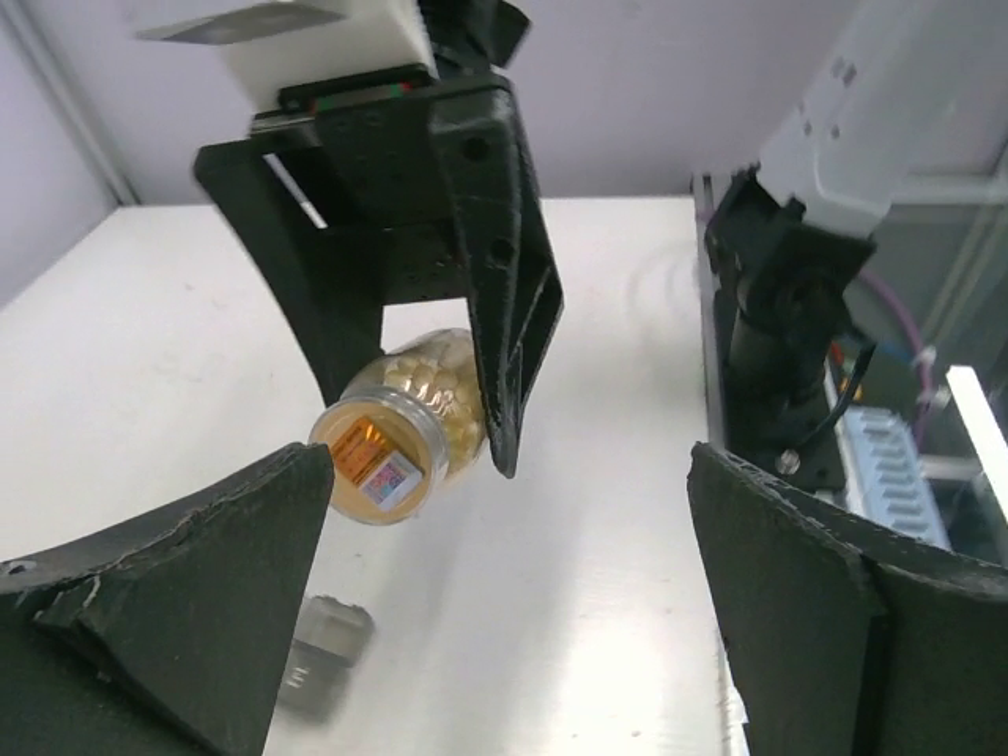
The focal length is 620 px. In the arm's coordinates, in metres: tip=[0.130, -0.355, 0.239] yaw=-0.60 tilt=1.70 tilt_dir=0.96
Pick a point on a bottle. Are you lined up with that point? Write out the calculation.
Bottle: pixel (403, 432)
Going straight down, the gripper lands at: (559, 749)
Gap right in the image ≈ -0.032 m
Gap up in the image ≈ 0.023 m
Image right, in the arm's axes = (cos(yaw), sin(yaw)) = (cos(-0.60), sin(-0.60)) = (0.825, -0.565)
Image up, in the arm's axes = (-sin(yaw), cos(yaw)) = (0.565, 0.825)
Move = gap right · image right + gap up · image up = -0.032 · (0.825, -0.565) + 0.023 · (0.565, 0.825) = (-0.013, 0.037) m
New position = tip + move = (0.130, -0.355) + (-0.013, 0.037) = (0.117, -0.318) m
Distance to move = √((-0.013)² + 0.037²) = 0.039 m
Lined up (within 0.02 m)? 0.039 ≥ 0.02, so no
